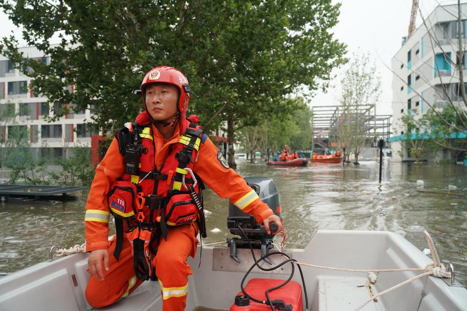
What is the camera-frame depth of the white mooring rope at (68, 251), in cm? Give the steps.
Edges: (53, 254), (85, 248)
Physical size parallel to the image plane ≈ 25.3 cm
Size in pixels = √((85 − 53)² + (254 − 248)²) = 33 px
Focal length ≈ 350 px
Depth = focal length × physical size / size in pixels = 350 × 25.3 / 33 = 268.3 cm
